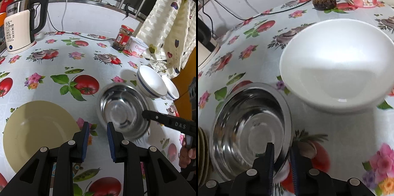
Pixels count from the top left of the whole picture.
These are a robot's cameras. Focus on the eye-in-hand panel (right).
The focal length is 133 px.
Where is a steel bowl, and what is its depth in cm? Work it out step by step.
Location: (248, 128)
Endpoints: (232, 93), (258, 153)
Size in the image = √((258 − 232)² + (153 − 93)²) = 65 px
True size ≈ 8.6 cm
Distance from the camera = focal length × true size ÷ size in the image = 133 × 8.6 ÷ 65 = 17.6 cm
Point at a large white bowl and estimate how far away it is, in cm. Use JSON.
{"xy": [340, 63], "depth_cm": 13.7}
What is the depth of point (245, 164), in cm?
16.0
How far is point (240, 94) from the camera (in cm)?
16.4
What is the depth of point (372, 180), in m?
0.098
